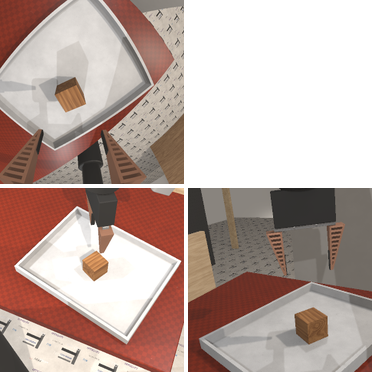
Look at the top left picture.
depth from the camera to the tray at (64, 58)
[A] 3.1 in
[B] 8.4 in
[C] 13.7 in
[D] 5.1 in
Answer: B
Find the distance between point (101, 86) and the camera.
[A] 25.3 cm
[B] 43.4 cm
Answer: A
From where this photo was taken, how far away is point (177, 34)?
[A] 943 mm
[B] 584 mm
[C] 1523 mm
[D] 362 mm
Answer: A
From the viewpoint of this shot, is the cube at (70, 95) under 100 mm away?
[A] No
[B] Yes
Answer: A
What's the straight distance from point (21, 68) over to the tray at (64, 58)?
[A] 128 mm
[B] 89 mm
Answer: B
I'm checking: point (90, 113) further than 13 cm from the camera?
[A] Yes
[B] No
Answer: A
